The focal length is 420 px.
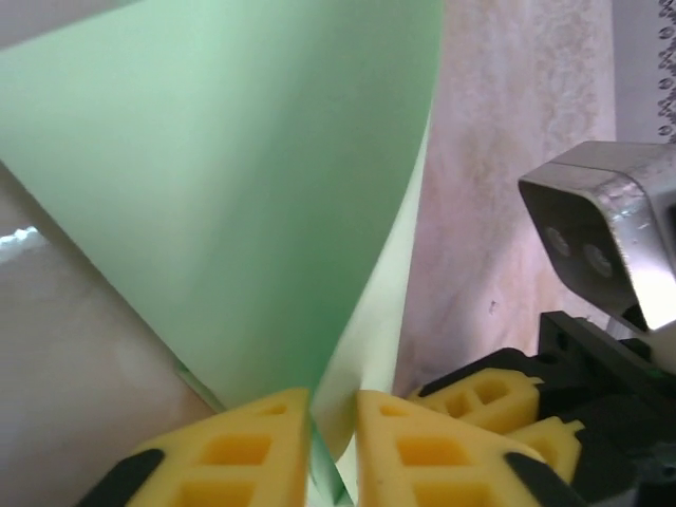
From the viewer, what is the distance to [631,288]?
89mm

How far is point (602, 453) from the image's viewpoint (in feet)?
0.306

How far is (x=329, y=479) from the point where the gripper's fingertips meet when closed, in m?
0.019

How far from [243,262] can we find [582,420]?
0.301 feet

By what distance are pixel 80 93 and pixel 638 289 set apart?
11.5cm

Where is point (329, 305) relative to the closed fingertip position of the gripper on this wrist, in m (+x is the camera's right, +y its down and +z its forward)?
(-0.001, -0.023, 0.004)

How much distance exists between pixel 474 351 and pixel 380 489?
153 mm

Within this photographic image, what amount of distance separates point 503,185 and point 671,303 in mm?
140

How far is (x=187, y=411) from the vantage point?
8.6 centimetres

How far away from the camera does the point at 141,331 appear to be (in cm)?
7.8

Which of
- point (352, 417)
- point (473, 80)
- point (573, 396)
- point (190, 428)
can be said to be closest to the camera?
point (190, 428)

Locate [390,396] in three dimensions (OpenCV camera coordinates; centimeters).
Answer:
(1.2, 2.9, 8.5)

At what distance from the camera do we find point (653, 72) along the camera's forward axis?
0.527 metres

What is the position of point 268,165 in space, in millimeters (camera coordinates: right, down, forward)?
(-14, -21, 94)

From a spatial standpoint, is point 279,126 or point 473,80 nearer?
point 279,126

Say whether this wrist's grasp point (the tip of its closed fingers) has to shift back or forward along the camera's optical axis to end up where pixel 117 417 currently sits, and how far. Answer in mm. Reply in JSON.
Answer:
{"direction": "back", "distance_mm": 18}

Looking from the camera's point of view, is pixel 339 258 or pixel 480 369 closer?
pixel 339 258

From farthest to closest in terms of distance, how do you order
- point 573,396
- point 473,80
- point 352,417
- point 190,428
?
point 473,80 > point 573,396 > point 352,417 > point 190,428

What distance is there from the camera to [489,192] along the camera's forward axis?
0.205 meters

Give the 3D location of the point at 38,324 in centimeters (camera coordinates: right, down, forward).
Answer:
(-4.7, 1.1, 6.6)

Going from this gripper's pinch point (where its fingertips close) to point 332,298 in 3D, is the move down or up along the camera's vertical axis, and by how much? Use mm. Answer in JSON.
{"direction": "up", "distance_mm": 25}

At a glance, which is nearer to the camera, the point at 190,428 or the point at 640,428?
the point at 190,428

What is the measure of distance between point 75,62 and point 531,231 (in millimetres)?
254

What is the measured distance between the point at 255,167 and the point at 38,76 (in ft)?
0.134

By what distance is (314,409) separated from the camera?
8.2 cm

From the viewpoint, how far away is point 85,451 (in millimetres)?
72

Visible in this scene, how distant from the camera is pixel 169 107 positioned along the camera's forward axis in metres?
0.081
